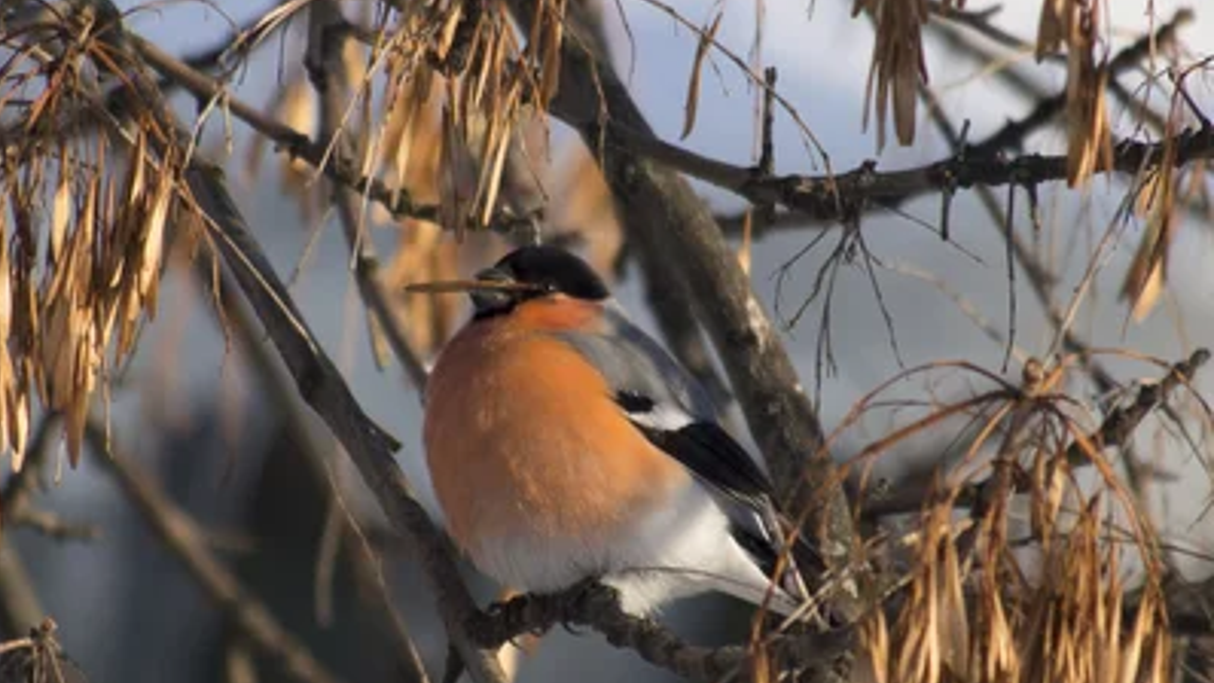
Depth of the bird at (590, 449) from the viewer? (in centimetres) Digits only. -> 96.3
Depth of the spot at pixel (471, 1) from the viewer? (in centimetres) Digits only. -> 69.9
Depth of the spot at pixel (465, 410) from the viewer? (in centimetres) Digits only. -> 97.6
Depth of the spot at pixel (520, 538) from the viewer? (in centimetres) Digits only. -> 94.6
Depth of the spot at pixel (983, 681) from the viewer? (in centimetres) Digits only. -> 62.3
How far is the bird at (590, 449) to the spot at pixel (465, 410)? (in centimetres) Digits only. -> 4.0
